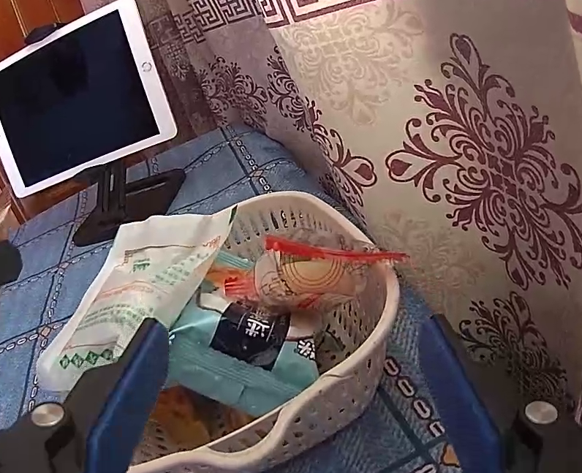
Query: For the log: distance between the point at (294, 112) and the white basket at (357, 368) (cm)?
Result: About 39.2cm apart.
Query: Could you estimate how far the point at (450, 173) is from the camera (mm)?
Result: Around 244mm.
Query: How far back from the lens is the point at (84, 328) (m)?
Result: Depth: 0.178m.
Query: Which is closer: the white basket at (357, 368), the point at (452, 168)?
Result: I'd say the white basket at (357, 368).
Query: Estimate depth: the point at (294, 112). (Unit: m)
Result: Somewhere near 0.497m.
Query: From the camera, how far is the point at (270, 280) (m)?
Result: I'd estimate 0.184m.
